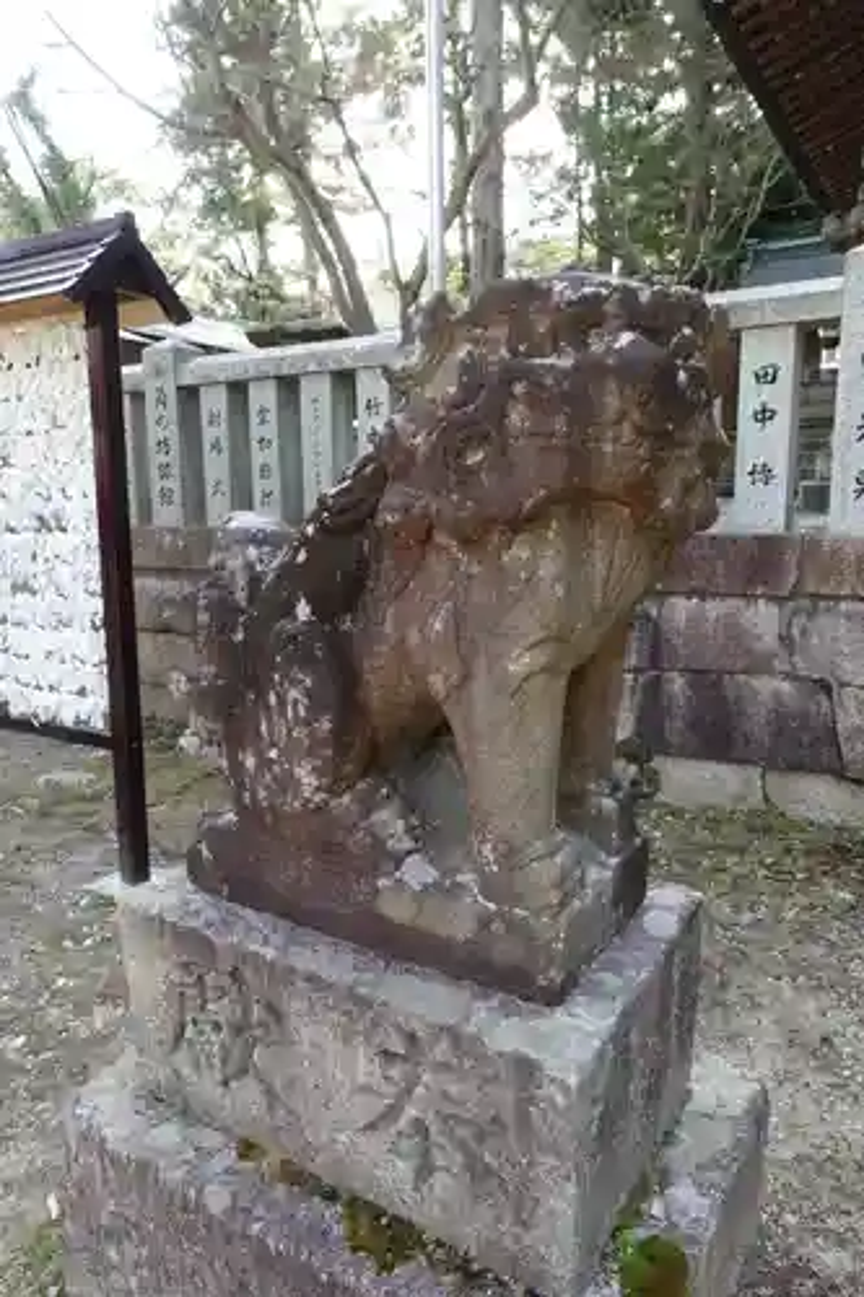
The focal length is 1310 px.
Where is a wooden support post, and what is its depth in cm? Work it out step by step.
Position in the image: (118, 584)
Edges: (102, 294), (133, 880)
Apparent size = sqrt((133 - 102)^2 + (880 - 294)^2) = 587 px
Real size ≈ 150.0 cm
Depth = focal length * real size / apparent size = 1310 * 150.0 / 587 = 334.8 cm
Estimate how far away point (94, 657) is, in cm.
346.7
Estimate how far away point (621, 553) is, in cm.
225.0
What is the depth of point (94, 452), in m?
3.31
